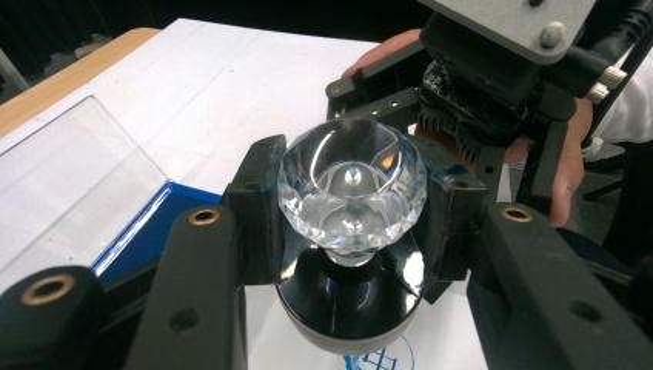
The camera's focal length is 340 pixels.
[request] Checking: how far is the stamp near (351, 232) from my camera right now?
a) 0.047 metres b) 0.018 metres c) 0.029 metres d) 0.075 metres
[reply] d
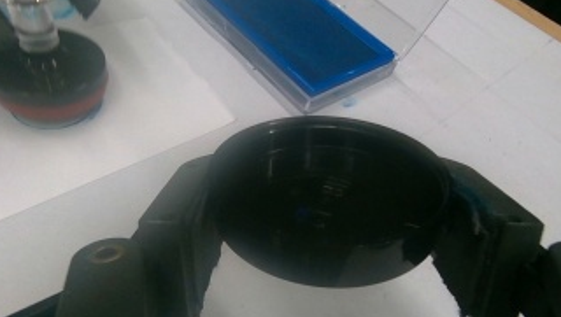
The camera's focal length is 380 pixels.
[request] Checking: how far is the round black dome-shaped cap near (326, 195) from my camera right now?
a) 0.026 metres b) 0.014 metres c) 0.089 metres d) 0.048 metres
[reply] c
